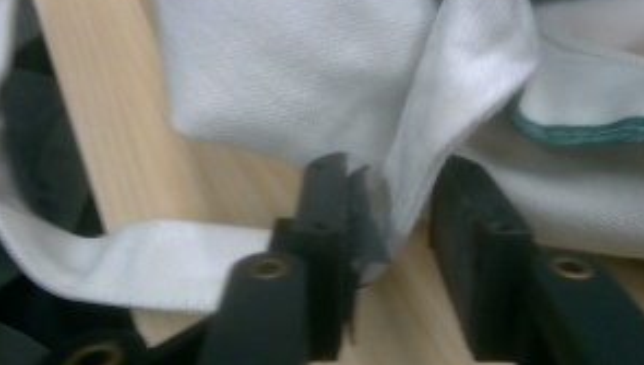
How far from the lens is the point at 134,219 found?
0.513 ft

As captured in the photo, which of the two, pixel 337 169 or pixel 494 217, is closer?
pixel 494 217

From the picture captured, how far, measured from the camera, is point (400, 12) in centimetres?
9.0

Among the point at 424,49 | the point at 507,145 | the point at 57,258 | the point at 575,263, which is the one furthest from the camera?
the point at 57,258

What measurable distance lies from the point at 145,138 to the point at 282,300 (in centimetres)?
12.4

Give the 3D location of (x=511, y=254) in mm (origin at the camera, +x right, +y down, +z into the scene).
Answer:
(29, 11, 70)

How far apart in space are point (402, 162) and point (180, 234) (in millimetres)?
73

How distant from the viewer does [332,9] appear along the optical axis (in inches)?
3.61

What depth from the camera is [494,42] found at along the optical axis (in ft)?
0.263

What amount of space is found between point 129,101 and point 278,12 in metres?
0.101

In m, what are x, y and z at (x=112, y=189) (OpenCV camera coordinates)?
(-0.070, 0.002, 0.163)

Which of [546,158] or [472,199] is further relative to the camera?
[546,158]

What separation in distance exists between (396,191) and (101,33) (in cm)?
15.2

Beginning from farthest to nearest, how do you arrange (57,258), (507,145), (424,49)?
(57,258) → (507,145) → (424,49)

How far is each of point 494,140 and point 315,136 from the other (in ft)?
0.147

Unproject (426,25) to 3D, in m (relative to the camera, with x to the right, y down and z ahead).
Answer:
(0.020, -0.031, 0.090)

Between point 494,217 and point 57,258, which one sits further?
point 57,258

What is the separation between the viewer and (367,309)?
13.7 cm

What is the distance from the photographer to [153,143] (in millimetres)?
167

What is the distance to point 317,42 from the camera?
94 millimetres

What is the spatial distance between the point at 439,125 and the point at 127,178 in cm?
11.9

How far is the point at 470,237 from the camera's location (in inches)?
2.93

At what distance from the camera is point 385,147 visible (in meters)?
0.102
